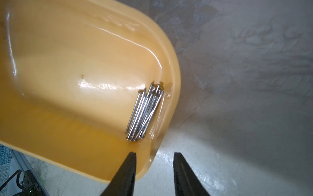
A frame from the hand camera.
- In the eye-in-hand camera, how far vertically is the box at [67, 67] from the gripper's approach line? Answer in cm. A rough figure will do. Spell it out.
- up: five centimetres
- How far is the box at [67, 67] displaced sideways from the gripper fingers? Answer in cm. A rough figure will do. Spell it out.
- left: twelve centimetres
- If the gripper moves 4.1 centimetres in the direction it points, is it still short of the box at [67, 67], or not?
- yes
